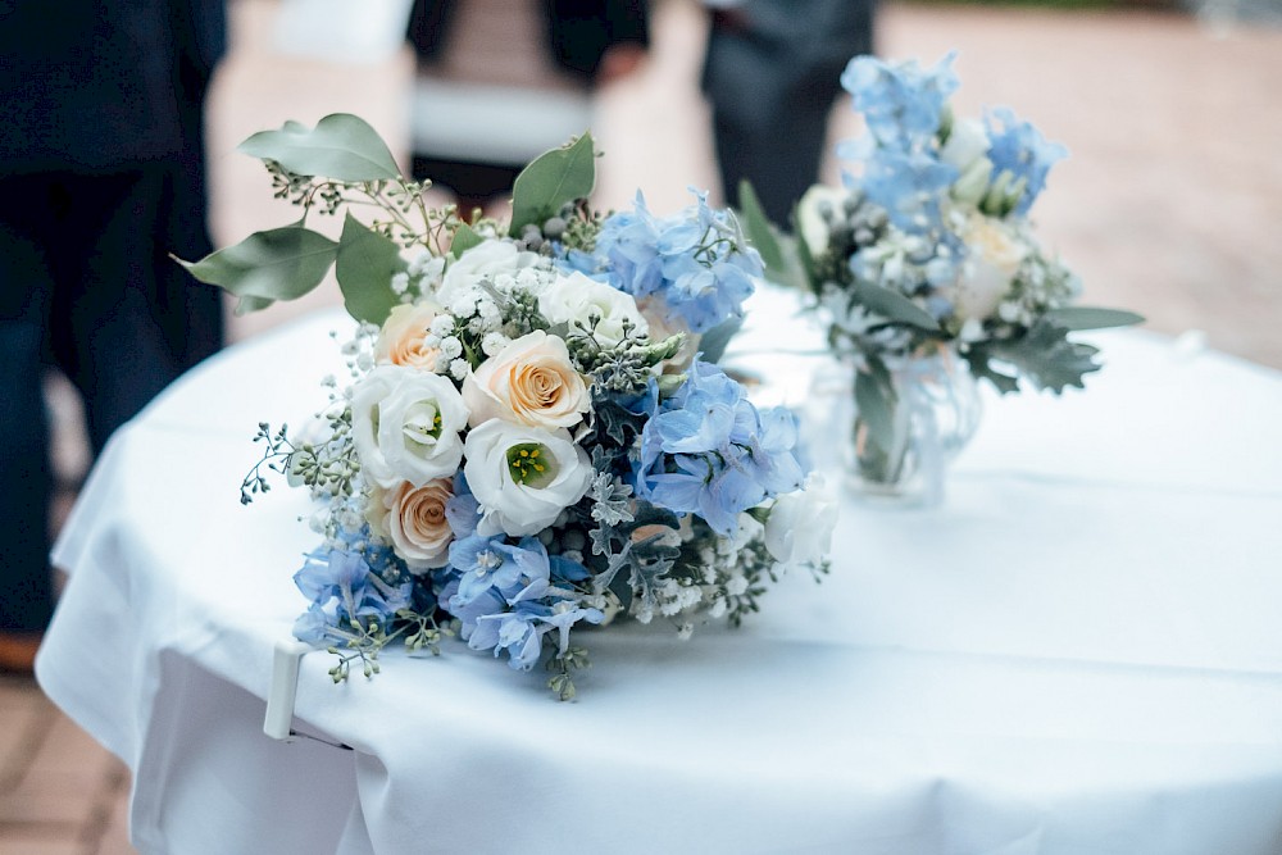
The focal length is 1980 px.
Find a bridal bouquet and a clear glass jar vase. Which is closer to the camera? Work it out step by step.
Bridal bouquet: pixel (518, 413), depth ≈ 95.0 cm
Clear glass jar vase: pixel (910, 432), depth ≈ 122.8 cm
Compare the depths: 95.0 < 122.8
Answer: bridal bouquet
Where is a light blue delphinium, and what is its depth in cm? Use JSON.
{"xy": [901, 137], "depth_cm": 115.9}
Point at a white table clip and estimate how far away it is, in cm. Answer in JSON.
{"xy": [283, 690], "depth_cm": 99.6}
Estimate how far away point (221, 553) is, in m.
1.10
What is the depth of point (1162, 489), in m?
1.26
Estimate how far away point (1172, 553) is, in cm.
117.5
